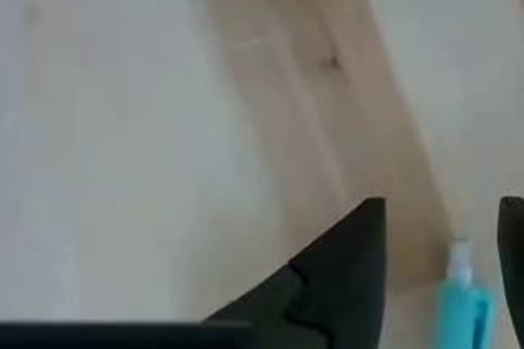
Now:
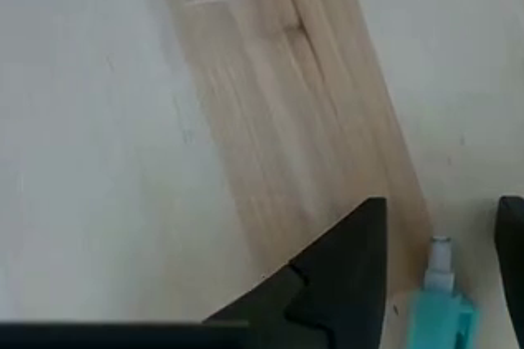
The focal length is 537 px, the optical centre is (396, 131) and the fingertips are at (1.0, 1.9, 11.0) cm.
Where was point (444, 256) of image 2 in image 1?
[463, 253]
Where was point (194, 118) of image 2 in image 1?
[247, 140]
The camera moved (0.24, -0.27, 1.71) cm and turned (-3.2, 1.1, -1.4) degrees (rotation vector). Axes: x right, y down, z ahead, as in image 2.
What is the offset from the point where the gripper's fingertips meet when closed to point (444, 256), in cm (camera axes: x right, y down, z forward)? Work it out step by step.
Same point in image 1: (463, 253)
Lens distortion: small
Corrected for the turn = (463, 253) rotated by (3.2, -1.1, 1.4) degrees = (449, 223)
Shift in y = 223 - 256 = -33 px
Pixels from centre = 223 - 131 = 92 px
Depth = (focal length * move down - pixels from centre * move ahead) / shift = (537 * (-0.27) - 92 * 1.71) / (-33) = (-144.99 - 157.32) / (-33) = -302.31 / (-33) = 9.2 cm
Right of the camera = (x - centre x) * depth / focal length = (444 - 396) * 9.2 / 537 = 0.8 cm
Down from the camera = (y - centre y) * depth / focal length = (256 - 131) * 9.2 / 537 = 2.1 cm
From the fingertips = (right, down, depth) - fingertips = (0.8, 2.1, 9.2) - (1.0, 1.9, 11.0) = (-0.2, 0.2, -1.8) cm
Would closing now pinch that exact spot? yes
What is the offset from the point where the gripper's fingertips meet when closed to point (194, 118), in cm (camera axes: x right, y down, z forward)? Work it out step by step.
Same point in image 1: (247, 140)
Lens distortion: small
Corrected for the turn = (247, 140) rotated by (3.2, -1.1, 1.4) degrees = (236, 106)
Shift in x = 236 - 194 = 42 px
Pixels from centre = 236 - 396 = -160 px
Depth = (focal length * move right - pixels from centre * move ahead) / shift = (537 * 0.24 - (-160) * 1.71) / 42 = (128.88 - (-273.6)) / 42 = 402.48 / 42 = 9.6 cm
Right of the camera = (x - centre x) * depth / focal length = (194 - 396) * 9.6 / 537 = -3.6 cm
Down from the camera = (y - centre y) * depth / focal length = (118 - 131) * 9.6 / 537 = -0.2 cm
From the fingertips = (right, down, depth) - fingertips = (-3.6, -0.2, 9.6) - (1.0, 1.9, 11.0) = (-4.6, -2.1, -1.4) cm
Would closing now pinch that exact spot? no
